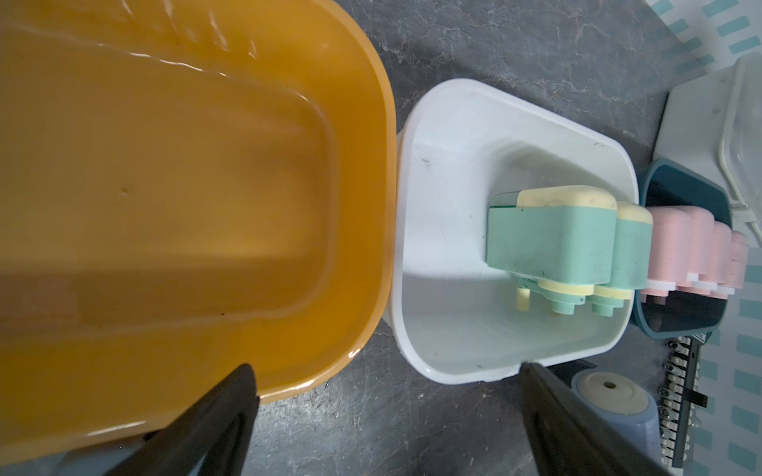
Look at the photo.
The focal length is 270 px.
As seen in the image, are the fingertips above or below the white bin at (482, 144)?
The fingertips appear below the white bin at (482, 144) in the image.
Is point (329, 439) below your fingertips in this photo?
Yes.
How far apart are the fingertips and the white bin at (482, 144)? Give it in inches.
Approximately 7.5 in.
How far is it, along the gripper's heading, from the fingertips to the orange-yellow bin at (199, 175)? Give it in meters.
Looks like 0.082 m.
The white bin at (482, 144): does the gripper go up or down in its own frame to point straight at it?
Move up.
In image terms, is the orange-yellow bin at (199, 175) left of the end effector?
yes
